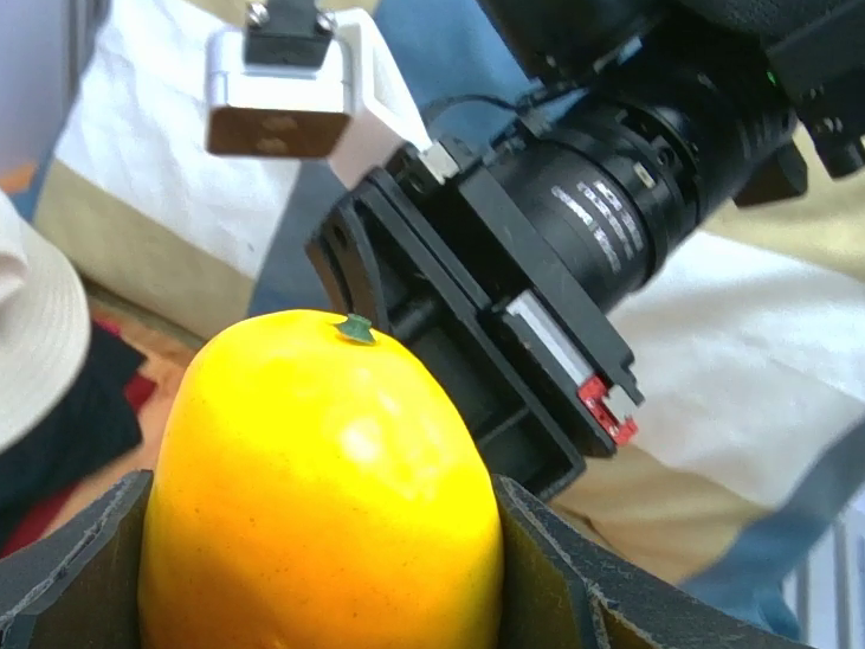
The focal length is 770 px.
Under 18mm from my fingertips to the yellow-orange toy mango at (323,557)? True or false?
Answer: false
